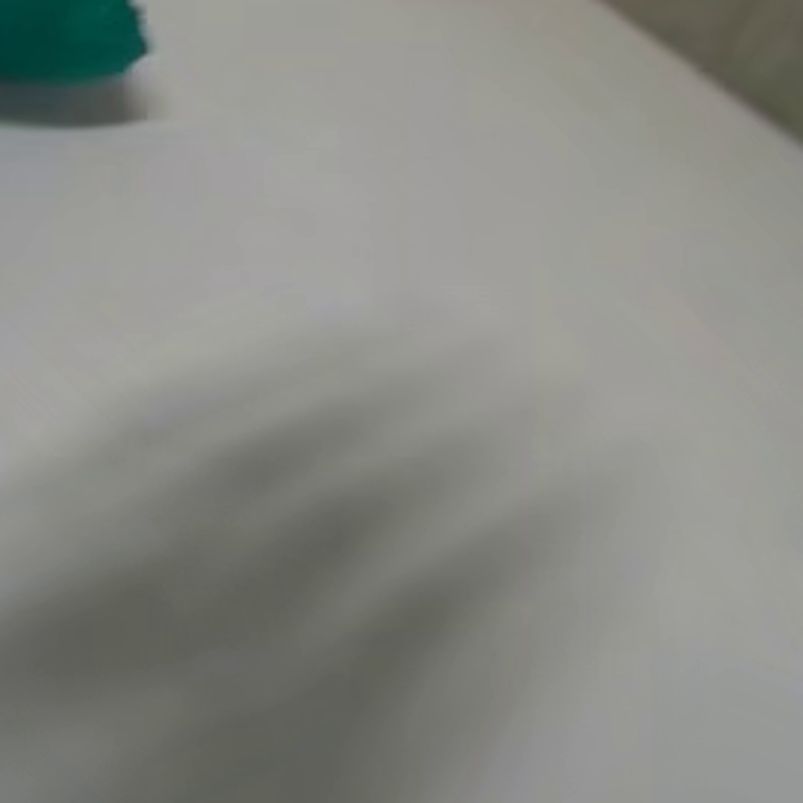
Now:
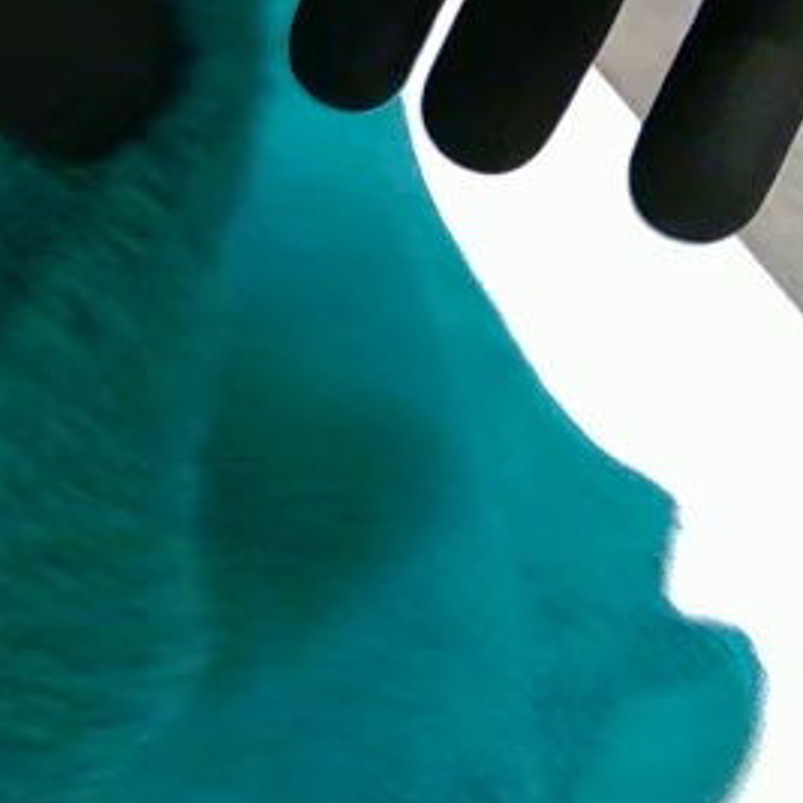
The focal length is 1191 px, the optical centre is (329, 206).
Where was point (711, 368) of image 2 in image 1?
out of view
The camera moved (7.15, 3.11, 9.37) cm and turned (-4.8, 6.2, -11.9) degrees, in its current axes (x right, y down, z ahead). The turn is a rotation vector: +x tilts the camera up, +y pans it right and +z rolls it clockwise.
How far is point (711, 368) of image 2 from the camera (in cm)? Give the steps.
Match in image 1: out of view, so can't triangulate
Estimated depth ≈ 44.1 cm
